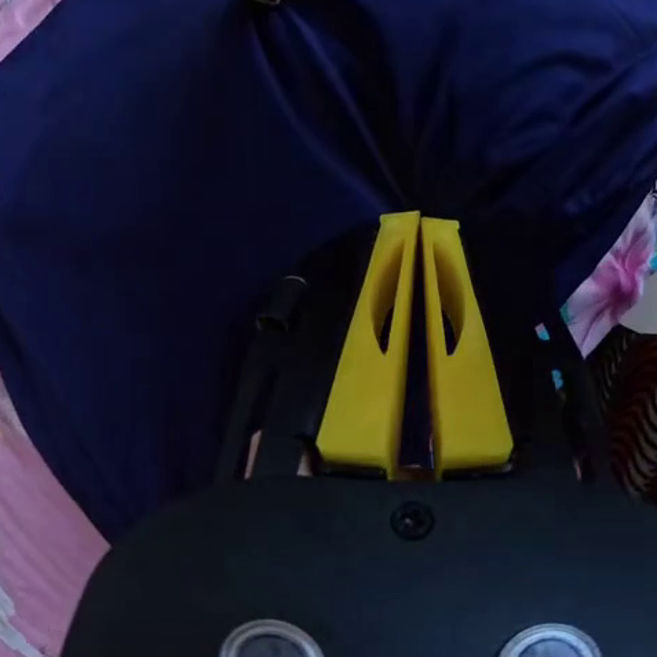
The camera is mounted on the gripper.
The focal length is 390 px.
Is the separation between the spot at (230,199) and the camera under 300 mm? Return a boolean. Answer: true
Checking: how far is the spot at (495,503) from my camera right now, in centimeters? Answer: 5
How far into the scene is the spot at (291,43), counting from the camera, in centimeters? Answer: 16
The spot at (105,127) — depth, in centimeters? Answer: 18
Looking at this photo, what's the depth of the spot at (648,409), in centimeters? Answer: 28
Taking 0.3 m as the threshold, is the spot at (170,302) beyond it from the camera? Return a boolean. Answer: false
